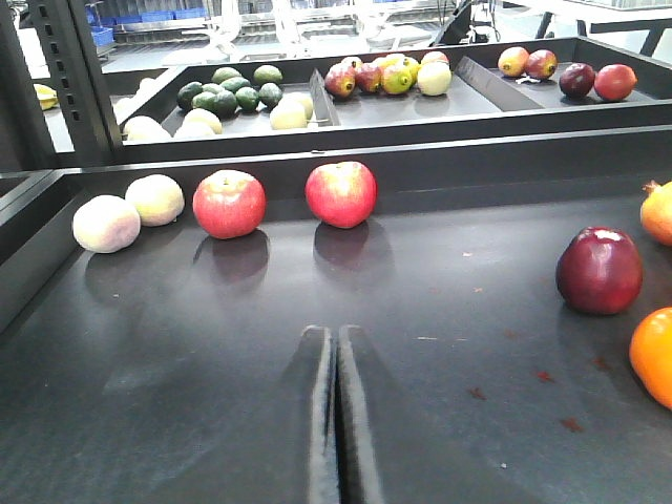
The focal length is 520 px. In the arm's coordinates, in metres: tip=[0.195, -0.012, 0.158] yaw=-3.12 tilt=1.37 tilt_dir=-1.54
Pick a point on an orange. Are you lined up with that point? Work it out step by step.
Orange: at (656, 358)
Where the gripper would land, going straight down: below the picture
Offset right in the picture ≈ 0.247 m
Offset up in the picture ≈ 0.207 m
Picture right, in the arm's axes = (cos(yaw), sin(yaw)) = (cos(-3.12), sin(-3.12)) = (-1.000, -0.022)
Picture up, in the arm's axes = (-sin(yaw), cos(yaw)) = (0.022, -1.000)
Move = offset right * picture right + offset up * picture up = 0.247 * (-1.000, -0.022) + 0.207 * (0.022, -1.000) = (-0.242, -0.212) m
Goal = tip + move = (0.195, -0.012) + (-0.242, -0.212) = (-0.047, -0.224) m
Length of the move = sqrt((-0.242)^2 + (-0.212)^2) = 0.322 m
Lined up (within 0.02 m)? 0.322 >= 0.02, so no
